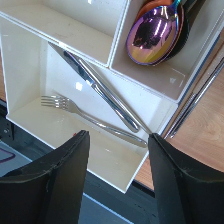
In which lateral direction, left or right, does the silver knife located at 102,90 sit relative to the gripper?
Left, I think.
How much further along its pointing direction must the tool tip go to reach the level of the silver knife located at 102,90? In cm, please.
Estimated 13 centimeters.
